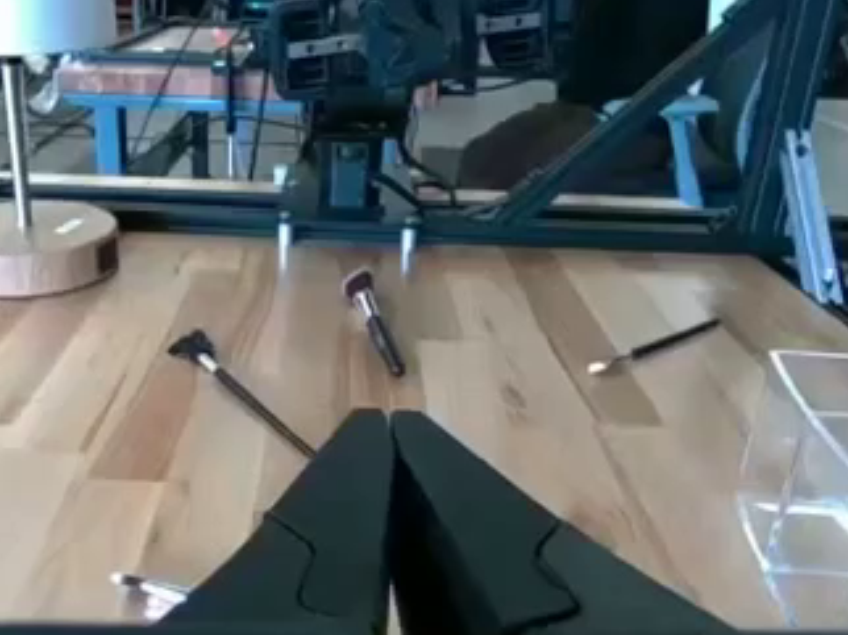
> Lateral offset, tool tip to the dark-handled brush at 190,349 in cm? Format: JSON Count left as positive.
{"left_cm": 9.4}
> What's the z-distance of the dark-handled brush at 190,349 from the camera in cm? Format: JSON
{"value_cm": 53.3}
